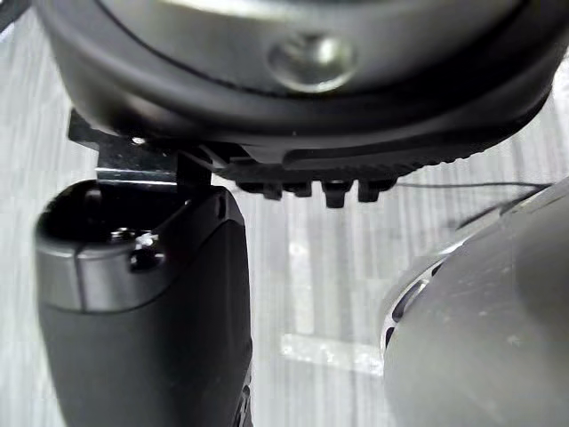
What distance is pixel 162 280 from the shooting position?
0.051 m

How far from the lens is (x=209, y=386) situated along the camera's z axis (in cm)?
6.7

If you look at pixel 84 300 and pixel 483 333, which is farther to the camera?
pixel 483 333

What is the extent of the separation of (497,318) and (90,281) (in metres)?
0.088

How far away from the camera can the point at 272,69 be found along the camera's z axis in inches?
1.82

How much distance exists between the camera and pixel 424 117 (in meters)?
0.045

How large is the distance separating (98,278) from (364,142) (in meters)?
0.053

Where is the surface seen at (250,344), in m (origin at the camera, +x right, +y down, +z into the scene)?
(-0.014, 0.045, 0.095)

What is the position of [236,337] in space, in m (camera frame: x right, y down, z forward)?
(-0.015, 0.033, 0.074)

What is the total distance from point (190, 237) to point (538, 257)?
0.273 ft

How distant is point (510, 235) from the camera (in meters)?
0.084

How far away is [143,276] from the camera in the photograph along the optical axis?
0.161ft

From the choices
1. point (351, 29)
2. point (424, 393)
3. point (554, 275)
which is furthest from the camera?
point (424, 393)

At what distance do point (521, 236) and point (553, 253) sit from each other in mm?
12

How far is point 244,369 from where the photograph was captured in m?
0.085

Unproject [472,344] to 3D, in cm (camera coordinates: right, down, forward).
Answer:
(4.6, 3.2, 6.8)

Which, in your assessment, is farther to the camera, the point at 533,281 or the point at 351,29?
the point at 533,281

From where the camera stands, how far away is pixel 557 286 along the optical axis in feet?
0.204

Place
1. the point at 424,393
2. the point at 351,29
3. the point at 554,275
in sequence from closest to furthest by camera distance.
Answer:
the point at 351,29 < the point at 554,275 < the point at 424,393

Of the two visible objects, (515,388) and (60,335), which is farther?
(515,388)

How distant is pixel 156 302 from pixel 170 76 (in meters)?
0.040

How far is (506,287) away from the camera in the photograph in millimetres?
69

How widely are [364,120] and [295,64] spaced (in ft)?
0.051
